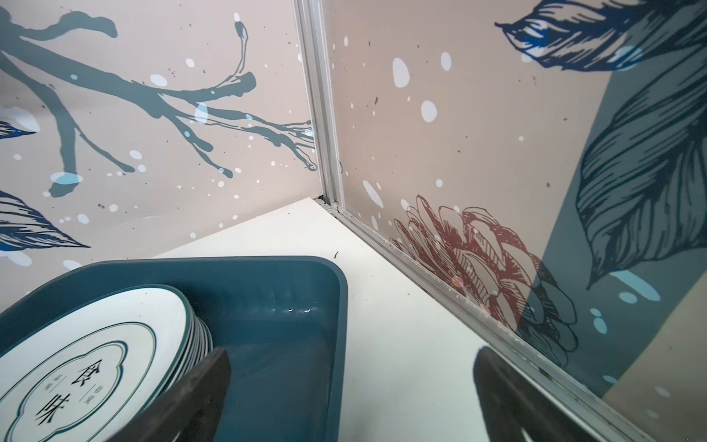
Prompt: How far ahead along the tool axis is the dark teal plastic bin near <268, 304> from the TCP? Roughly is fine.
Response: 7 in.

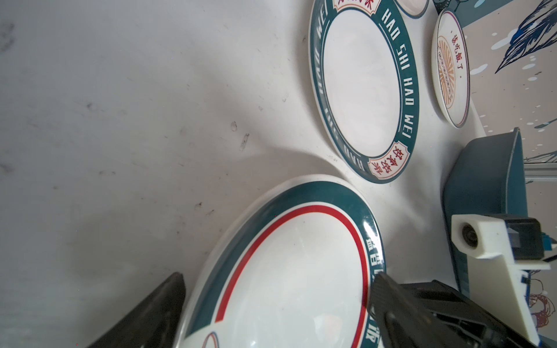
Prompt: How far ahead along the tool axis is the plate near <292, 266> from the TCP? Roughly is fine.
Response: 1 in.

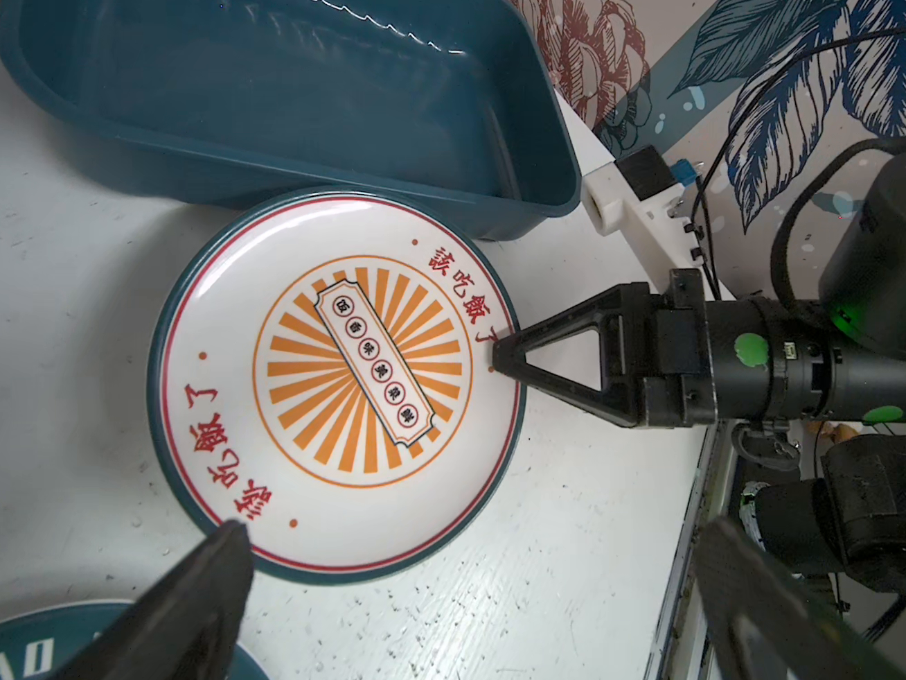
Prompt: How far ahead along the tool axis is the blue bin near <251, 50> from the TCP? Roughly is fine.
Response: 13 in.

